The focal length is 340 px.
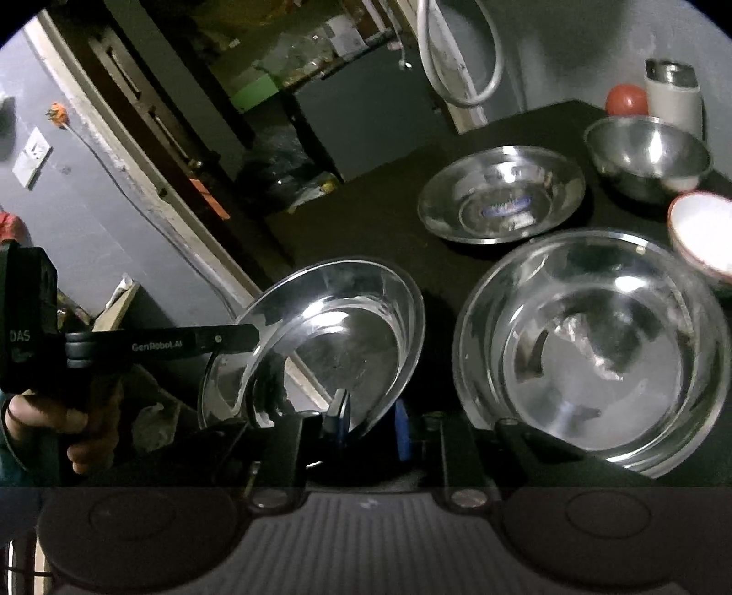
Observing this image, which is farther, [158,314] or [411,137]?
[411,137]

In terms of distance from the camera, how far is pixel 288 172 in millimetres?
1550

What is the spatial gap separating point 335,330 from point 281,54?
1943 millimetres

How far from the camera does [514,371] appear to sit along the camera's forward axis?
0.180m

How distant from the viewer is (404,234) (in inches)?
13.14

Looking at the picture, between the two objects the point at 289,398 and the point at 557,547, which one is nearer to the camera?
the point at 557,547

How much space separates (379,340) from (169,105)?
4.570 feet

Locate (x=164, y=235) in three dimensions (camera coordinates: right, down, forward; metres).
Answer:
(-0.531, -0.198, 0.738)

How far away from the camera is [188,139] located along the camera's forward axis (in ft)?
3.596

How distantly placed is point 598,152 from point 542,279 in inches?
6.15

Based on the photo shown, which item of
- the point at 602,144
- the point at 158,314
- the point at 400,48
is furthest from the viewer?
the point at 158,314

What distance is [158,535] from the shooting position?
0.121ft

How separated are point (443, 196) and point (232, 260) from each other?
29.07 inches

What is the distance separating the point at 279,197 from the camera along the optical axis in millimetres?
1597

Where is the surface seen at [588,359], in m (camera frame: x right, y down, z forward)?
(0.123, 0.027, 0.162)

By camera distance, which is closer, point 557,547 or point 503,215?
point 557,547

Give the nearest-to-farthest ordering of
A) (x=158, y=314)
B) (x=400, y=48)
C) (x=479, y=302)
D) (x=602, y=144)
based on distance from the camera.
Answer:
(x=479, y=302)
(x=602, y=144)
(x=400, y=48)
(x=158, y=314)

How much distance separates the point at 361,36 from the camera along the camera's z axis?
1397 mm

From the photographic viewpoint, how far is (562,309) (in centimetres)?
18.7

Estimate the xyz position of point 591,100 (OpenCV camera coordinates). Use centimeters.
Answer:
(34.1, -32.7, 36.2)

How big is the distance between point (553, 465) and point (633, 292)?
0.160 meters

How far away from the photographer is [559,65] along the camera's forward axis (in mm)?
379

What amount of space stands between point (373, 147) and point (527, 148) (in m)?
0.858
